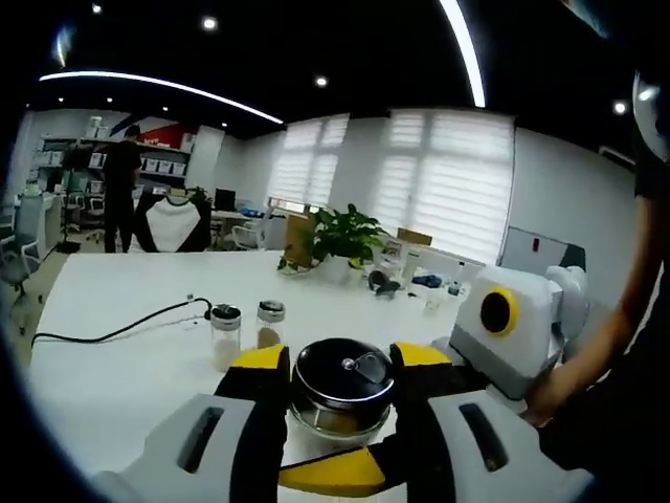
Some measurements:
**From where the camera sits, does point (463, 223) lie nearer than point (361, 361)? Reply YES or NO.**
NO

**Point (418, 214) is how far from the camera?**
about 248 cm

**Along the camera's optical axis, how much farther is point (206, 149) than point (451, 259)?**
about 189 cm

